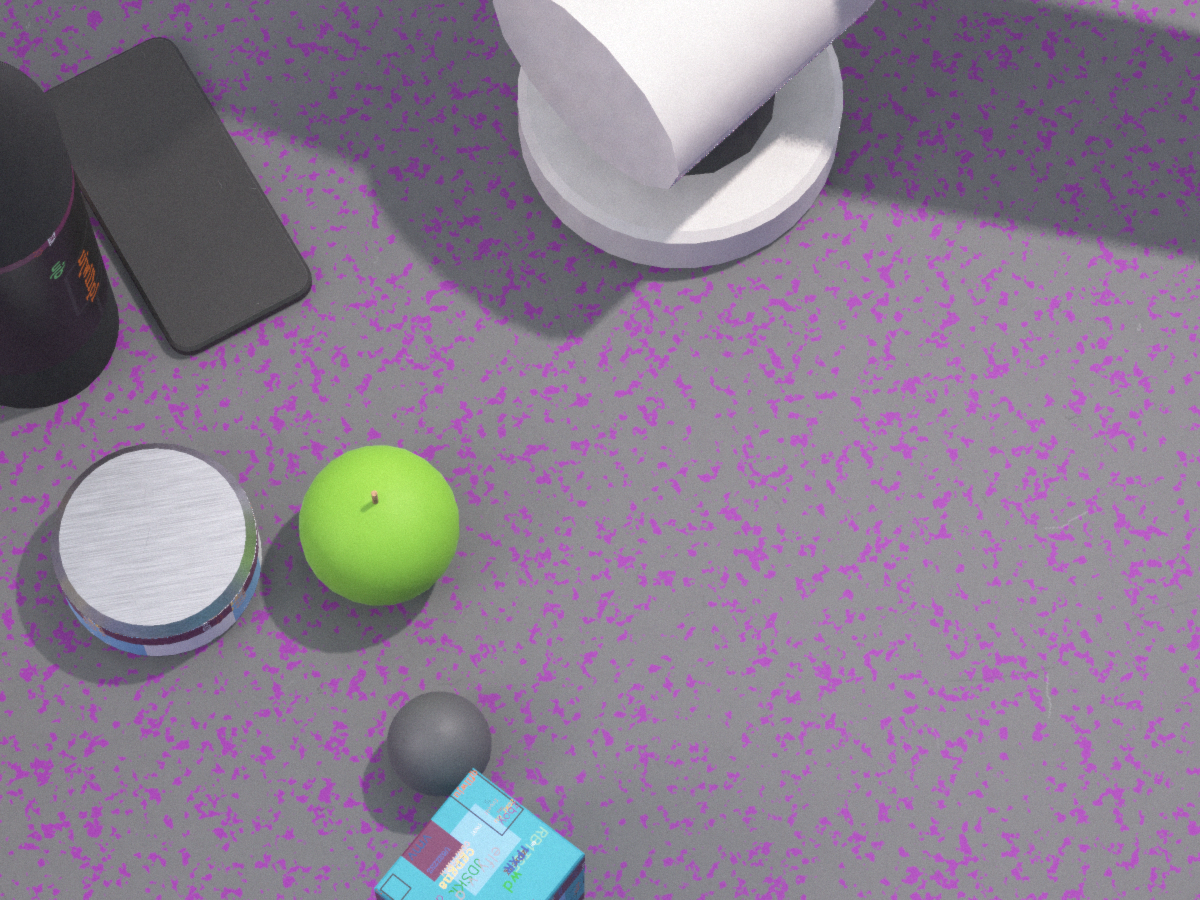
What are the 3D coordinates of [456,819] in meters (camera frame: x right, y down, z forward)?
(-0.056, 0.143, 1.349)

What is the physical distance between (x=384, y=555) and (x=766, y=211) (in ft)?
0.75

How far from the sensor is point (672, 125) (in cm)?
137.5

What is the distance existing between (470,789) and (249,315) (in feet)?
0.85

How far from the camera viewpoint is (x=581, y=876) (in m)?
1.38

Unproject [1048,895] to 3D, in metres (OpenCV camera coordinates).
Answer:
(0.183, 0.182, 1.423)

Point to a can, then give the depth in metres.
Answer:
(156, 549), 1.434 metres

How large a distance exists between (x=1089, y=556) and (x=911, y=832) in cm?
14.3

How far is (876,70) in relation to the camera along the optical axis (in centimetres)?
154.9

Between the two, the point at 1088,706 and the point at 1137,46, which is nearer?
the point at 1088,706

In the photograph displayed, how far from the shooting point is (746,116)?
1420 mm

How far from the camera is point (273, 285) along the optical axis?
1503mm

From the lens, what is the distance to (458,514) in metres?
1.44

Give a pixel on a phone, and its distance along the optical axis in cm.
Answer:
[177,197], 151.7 cm

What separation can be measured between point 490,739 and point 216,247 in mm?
256

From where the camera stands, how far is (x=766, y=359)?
1.50 meters

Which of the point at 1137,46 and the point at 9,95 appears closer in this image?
the point at 9,95

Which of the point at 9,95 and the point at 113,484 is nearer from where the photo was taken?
the point at 9,95

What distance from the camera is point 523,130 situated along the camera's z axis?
59.19 inches
